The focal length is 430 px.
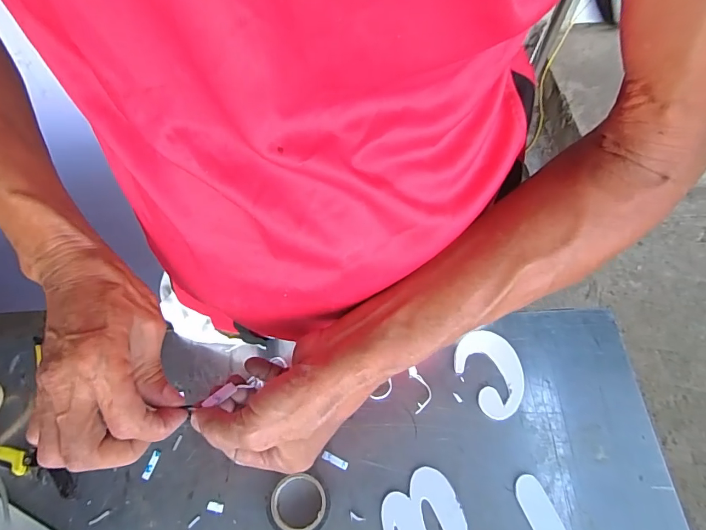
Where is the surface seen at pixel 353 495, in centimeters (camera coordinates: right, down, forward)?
(0.0, 21.3, 37.8)

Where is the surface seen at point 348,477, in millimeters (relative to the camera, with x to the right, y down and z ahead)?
(-5, 199, 386)

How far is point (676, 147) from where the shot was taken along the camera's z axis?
24.6 cm

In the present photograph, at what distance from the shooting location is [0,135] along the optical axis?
0.914 feet

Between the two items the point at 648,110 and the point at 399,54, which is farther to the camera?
the point at 648,110

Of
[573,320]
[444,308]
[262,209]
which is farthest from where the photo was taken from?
[573,320]

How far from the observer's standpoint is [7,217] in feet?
0.882

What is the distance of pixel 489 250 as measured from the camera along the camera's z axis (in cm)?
26.7

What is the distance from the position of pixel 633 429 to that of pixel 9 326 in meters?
1.562

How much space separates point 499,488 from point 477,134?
0.312 m

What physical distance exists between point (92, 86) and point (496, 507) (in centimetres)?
43.8

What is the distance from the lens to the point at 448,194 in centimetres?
26.8

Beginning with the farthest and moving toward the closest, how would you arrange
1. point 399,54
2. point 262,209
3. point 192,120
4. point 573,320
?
1. point 573,320
2. point 262,209
3. point 192,120
4. point 399,54

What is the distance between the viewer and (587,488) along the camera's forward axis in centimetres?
38.7

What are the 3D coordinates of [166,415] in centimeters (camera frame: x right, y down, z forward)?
(-12.0, 9.7, 26.2)

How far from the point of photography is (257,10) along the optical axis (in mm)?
165

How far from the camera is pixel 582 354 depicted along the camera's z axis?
1.488 ft

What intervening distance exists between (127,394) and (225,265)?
0.094 metres

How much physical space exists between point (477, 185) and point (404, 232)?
0.201ft

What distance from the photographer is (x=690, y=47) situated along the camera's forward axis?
0.640 ft

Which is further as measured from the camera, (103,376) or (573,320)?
(573,320)

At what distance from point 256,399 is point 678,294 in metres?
1.563

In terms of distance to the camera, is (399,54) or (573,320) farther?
(573,320)
